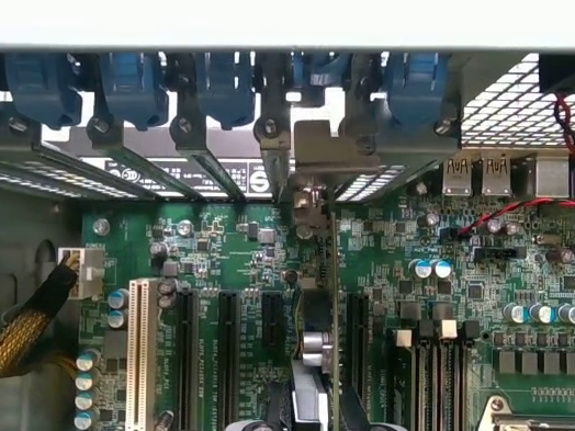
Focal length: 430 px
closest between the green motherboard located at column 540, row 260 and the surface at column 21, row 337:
The surface at column 21, row 337
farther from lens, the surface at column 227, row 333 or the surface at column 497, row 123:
The surface at column 227, row 333
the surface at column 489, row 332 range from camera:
207 millimeters
